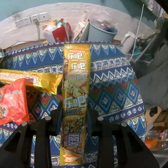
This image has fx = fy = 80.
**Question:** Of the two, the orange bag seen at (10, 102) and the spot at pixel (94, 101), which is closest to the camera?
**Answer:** the orange bag seen at (10, 102)

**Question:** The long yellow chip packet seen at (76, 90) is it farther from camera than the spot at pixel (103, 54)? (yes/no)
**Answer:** no

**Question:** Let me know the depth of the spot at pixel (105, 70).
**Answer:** 18.7 cm

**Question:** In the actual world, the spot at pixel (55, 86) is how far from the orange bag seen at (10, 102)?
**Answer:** 9.7 cm

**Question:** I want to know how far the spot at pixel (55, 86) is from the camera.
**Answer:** 15.2 cm

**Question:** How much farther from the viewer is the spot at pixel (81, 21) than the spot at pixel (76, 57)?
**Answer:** 41.8 cm

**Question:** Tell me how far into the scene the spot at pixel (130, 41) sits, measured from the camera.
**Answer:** 62.7 cm

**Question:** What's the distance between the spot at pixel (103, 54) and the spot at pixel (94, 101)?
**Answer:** 12.4 cm

